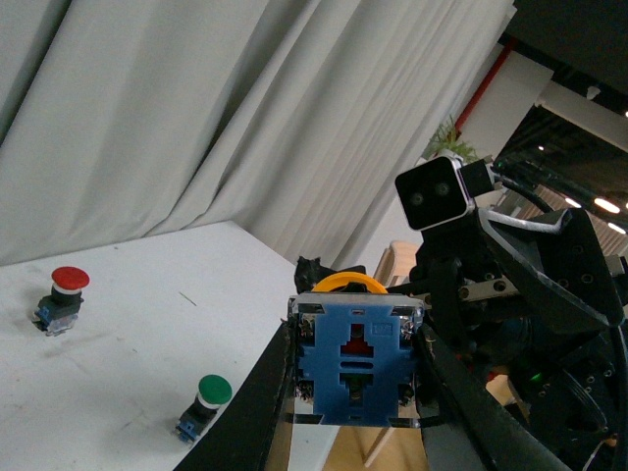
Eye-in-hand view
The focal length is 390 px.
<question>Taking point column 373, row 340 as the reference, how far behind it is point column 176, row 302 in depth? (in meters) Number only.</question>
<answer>0.550</answer>
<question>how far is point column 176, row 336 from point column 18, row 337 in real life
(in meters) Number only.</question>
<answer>0.192</answer>
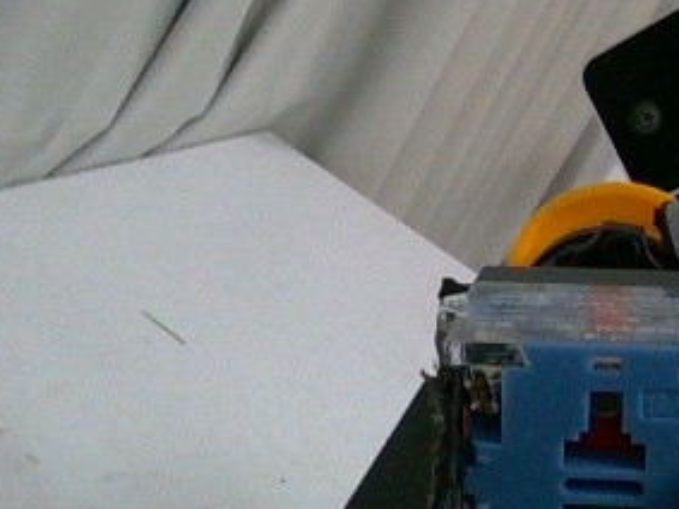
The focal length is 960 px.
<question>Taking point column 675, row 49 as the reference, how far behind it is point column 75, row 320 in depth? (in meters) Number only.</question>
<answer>0.449</answer>
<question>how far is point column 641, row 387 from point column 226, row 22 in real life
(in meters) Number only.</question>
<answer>0.730</answer>
